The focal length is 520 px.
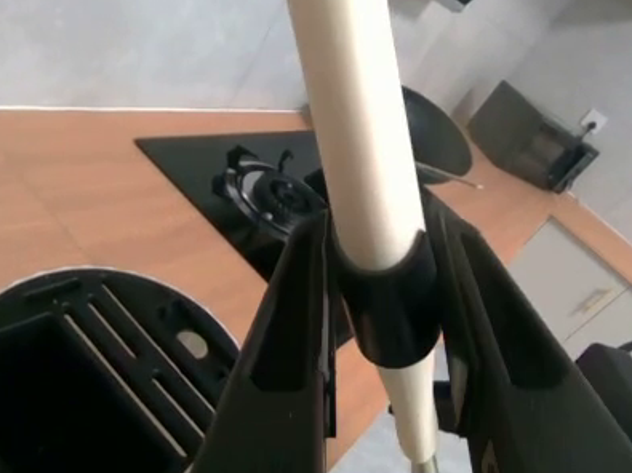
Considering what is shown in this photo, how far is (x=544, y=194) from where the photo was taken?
1.99m

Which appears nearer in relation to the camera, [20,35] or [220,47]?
[20,35]

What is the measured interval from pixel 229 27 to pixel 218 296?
0.50 meters

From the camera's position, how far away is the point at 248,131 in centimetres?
105.0

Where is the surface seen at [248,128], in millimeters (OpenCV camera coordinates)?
(-132, -214, 1057)

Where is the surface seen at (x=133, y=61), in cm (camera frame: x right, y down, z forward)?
(-27.2, -26.2, 80.9)

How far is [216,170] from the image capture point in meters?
0.85

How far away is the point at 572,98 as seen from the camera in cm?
208.1

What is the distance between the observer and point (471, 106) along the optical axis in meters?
2.07

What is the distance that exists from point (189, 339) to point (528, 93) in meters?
2.20

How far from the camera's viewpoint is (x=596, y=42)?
78.75 inches

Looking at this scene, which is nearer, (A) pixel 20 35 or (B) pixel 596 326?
(A) pixel 20 35

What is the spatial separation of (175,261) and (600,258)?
1.74m

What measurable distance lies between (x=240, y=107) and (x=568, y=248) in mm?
1415

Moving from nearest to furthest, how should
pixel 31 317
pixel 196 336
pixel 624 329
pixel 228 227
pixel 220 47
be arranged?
pixel 31 317 → pixel 196 336 → pixel 228 227 → pixel 220 47 → pixel 624 329

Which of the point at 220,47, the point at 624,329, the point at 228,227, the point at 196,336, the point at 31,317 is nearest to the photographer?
the point at 31,317

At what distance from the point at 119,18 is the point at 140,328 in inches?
23.55

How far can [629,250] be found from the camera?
2019mm

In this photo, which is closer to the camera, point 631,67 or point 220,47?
point 220,47

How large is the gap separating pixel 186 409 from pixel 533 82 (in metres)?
2.25

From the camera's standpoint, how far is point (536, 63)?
83.71 inches

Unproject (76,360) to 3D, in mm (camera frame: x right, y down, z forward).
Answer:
(-109, 57, 243)

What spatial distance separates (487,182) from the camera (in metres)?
1.64
